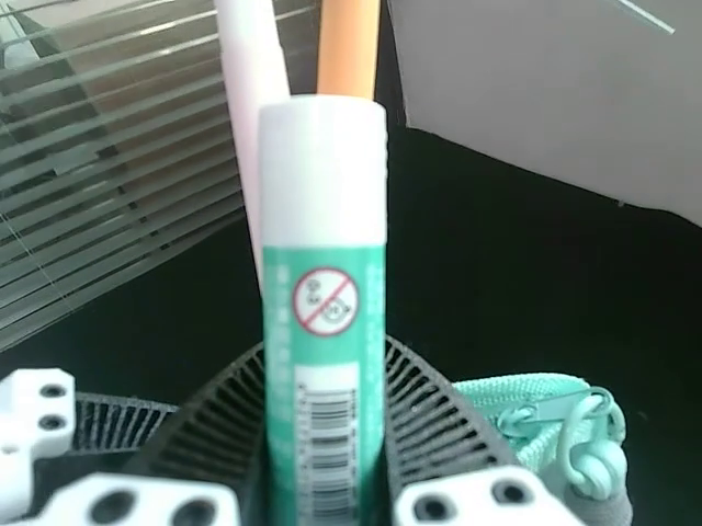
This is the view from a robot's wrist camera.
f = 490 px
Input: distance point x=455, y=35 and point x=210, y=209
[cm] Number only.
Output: 37.1
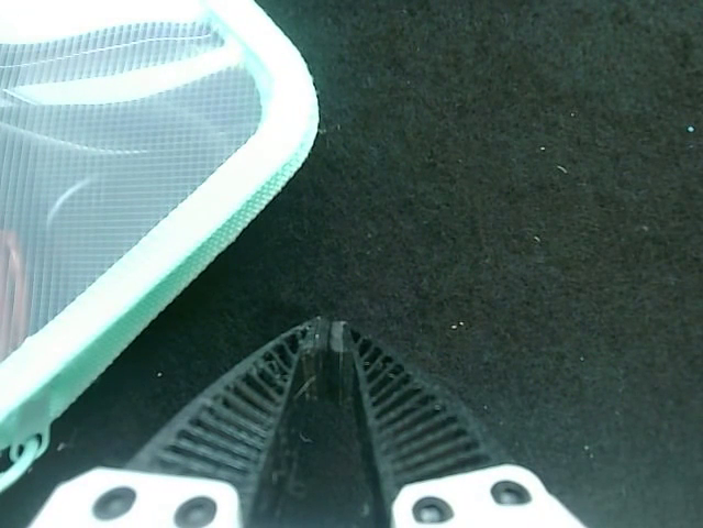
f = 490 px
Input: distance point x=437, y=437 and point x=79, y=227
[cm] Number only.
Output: 14.9
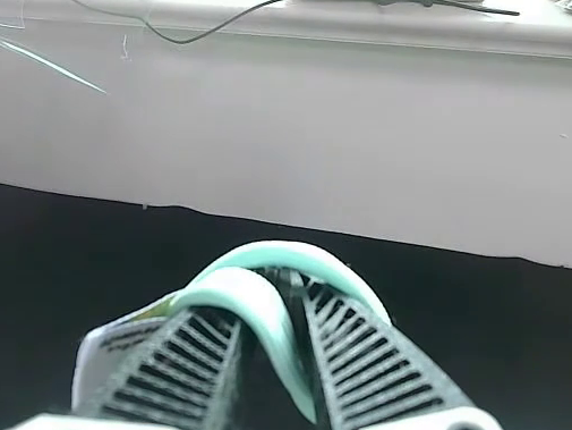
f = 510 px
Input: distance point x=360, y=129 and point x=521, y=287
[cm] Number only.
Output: 24.9
